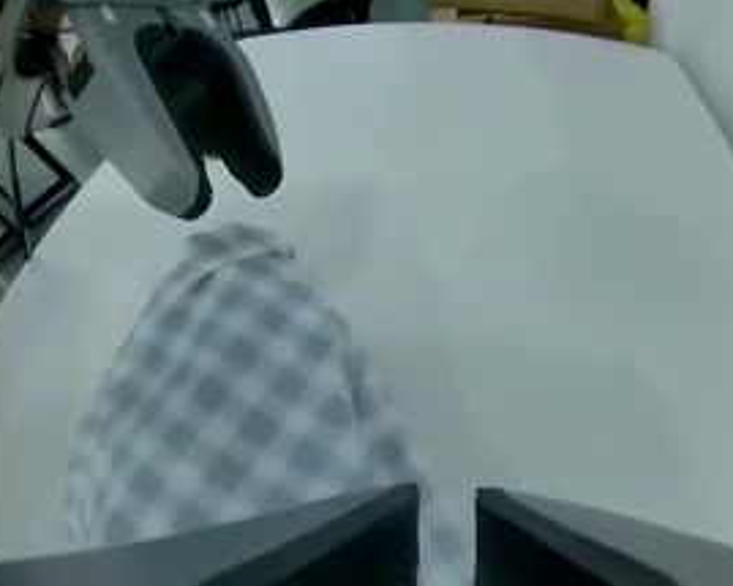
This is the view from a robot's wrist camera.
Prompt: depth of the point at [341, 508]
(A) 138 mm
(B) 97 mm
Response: (B)

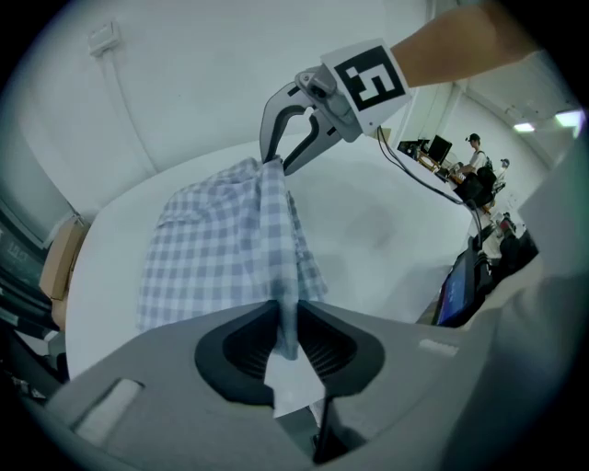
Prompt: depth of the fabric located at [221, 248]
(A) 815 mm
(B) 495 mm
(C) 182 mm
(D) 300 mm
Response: (C)

